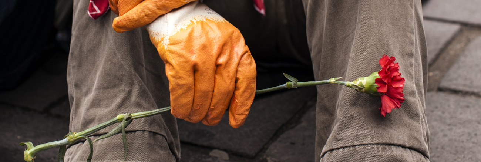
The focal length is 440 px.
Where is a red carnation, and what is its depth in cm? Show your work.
Position in the image: (390, 85)
Edges: (389, 57), (390, 112)
Apparent size = √((390 − 389)² + (112 − 57)²) = 55 px
Physical size ≈ 6.0 cm
Depth = focal length × physical size / apparent size = 440 × 6.0 / 55 = 48.0 cm
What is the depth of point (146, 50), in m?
0.63
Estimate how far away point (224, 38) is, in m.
0.51
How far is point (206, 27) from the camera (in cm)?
51.6
